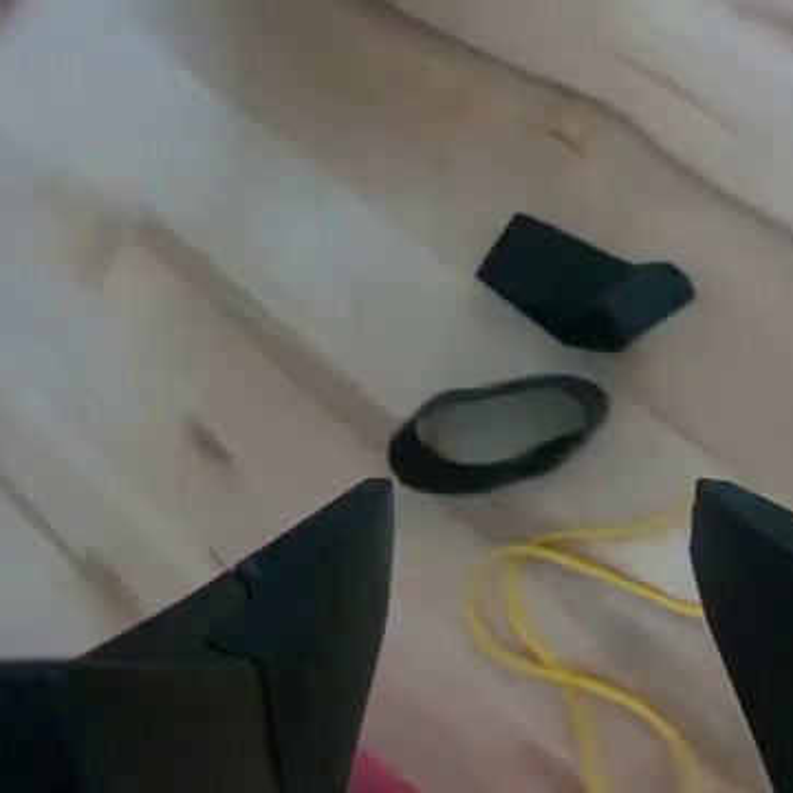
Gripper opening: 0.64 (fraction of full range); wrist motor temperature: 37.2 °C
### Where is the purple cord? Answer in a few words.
The cord is yellow, at lower right.

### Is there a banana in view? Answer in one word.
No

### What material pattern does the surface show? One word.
Woodgrain

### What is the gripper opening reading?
The gripper opening reads 0.64 of its full range.

